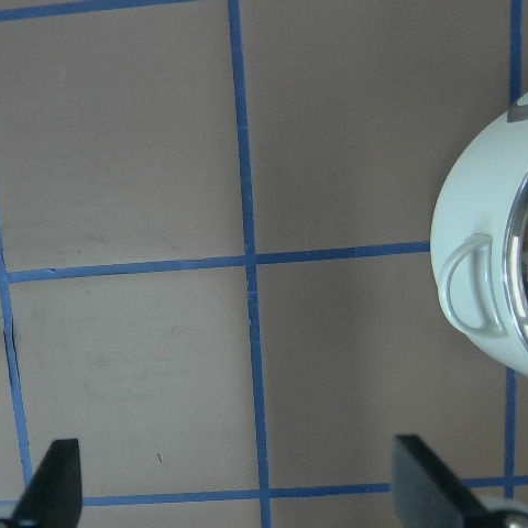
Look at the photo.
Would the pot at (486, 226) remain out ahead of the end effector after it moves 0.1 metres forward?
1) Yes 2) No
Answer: 1
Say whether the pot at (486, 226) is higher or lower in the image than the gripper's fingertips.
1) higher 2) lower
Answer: 1
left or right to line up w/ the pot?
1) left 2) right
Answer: 2
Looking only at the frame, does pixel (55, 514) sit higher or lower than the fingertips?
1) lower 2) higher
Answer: 1
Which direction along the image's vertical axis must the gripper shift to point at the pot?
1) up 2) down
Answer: 1
